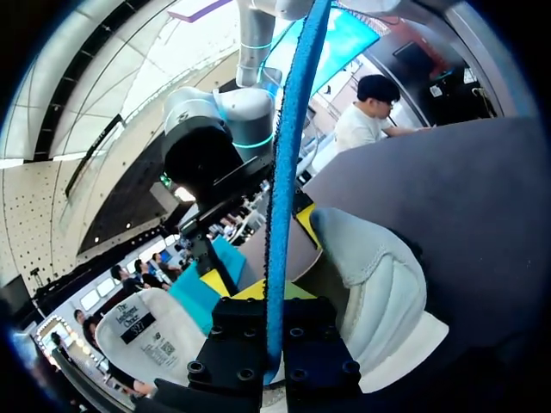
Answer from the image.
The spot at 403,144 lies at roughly 336 millimeters from the camera.
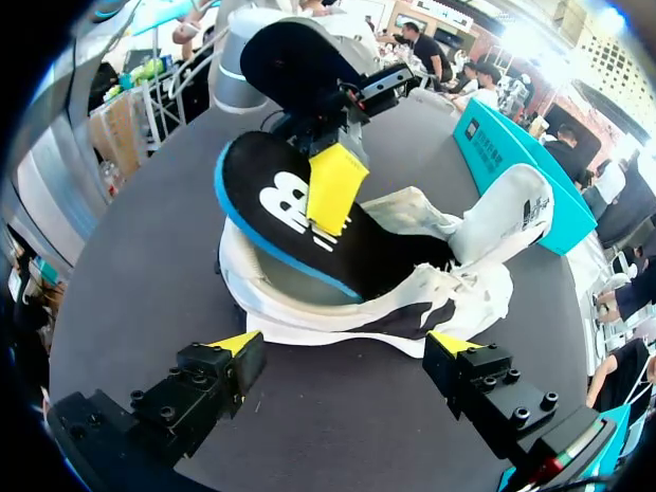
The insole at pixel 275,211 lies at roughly 87 millimeters from the camera.
